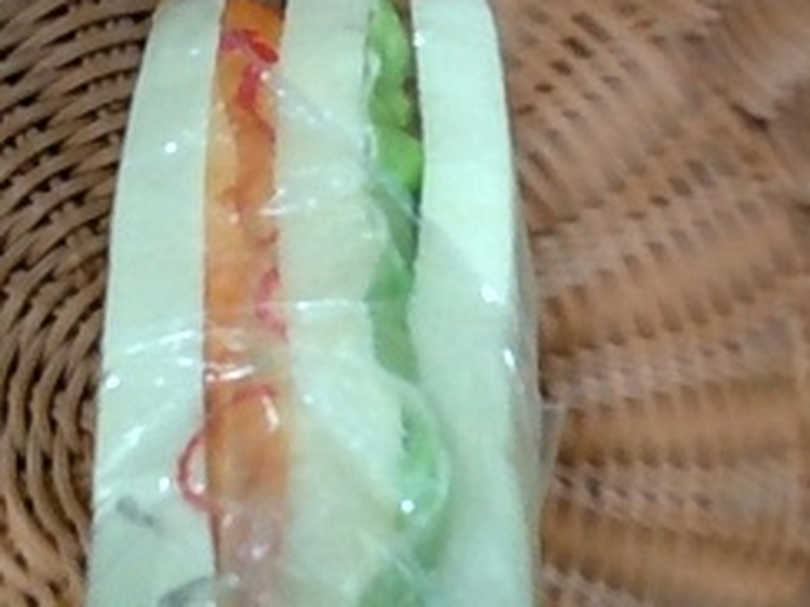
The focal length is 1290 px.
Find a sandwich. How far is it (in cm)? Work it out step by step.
Location: (317, 475)
Edge pixels: (97, 441), (536, 441)
Apparent size = 536 − 97 = 439 px
Real size ≈ 4.3 cm
Depth = focal length × real size / apparent size = 1290 × 4.3 / 439 = 12.6 cm
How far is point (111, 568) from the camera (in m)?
0.120
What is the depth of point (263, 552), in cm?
12.1
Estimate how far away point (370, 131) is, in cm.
14.4
